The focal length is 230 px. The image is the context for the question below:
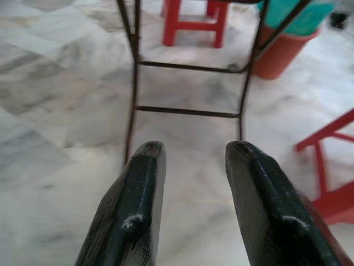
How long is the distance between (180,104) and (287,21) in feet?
1.633

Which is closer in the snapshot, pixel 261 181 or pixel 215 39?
pixel 261 181

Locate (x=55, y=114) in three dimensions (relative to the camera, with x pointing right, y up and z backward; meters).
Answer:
(-0.490, 0.087, -0.886)

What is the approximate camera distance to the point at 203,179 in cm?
81.7

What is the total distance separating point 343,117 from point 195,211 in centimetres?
56.6

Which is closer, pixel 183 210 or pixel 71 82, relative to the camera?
pixel 183 210

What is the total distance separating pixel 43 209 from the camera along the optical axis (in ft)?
2.487

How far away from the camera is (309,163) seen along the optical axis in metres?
0.867

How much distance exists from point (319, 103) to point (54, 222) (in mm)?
1182

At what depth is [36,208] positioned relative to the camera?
0.758 meters

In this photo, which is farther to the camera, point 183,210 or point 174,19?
point 174,19

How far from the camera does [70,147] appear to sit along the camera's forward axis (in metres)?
0.835

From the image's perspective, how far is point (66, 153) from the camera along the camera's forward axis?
2.711 ft

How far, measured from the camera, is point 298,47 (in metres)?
0.901

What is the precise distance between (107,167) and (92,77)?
16.80 inches

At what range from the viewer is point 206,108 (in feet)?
3.097

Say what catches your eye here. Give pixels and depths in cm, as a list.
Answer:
- table legs (135, 83): 72.7 cm

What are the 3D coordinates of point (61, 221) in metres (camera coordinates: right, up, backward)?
(-0.394, -0.284, -0.744)
